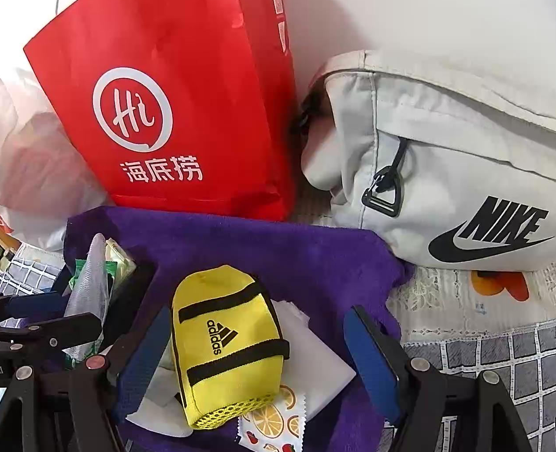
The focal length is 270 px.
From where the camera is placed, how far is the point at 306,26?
0.220 m

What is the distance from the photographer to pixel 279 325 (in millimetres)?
157

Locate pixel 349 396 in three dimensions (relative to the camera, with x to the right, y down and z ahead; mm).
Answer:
(49, 110, 148)

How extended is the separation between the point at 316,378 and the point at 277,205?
157mm

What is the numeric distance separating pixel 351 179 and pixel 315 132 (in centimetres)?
5.8

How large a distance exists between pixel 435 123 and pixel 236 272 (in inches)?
7.08

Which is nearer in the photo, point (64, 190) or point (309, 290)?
point (309, 290)

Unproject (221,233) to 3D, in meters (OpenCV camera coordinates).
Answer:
(-0.055, 0.007, 0.262)

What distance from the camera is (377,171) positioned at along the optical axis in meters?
0.202

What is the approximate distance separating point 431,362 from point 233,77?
0.260 metres

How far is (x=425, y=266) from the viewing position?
0.773 ft

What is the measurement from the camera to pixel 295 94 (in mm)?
253

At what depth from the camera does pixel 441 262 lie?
216mm

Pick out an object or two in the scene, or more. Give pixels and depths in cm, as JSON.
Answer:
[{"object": "fruit-printed packet", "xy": [274, 431], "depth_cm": 13.3}, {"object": "white sling bag", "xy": [464, 184], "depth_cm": 16.6}, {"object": "yellow pouch", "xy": [226, 342], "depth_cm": 14.7}]

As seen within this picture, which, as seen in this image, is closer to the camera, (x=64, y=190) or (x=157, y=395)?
(x=157, y=395)

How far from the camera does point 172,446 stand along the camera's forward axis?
0.415 ft

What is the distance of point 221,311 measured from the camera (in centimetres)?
16.7
